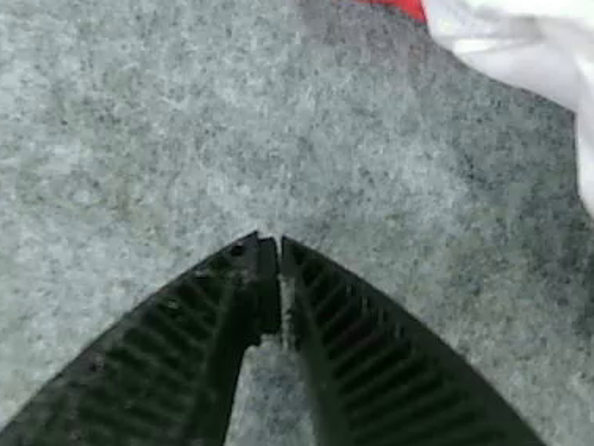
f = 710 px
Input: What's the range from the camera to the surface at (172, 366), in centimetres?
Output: 10.1
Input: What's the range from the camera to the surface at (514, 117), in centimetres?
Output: 13.8
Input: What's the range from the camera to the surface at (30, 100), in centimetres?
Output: 13.1
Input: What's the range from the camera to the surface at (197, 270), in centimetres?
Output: 11.8
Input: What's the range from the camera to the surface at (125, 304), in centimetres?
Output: 13.3
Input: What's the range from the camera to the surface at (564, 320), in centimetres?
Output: 14.0
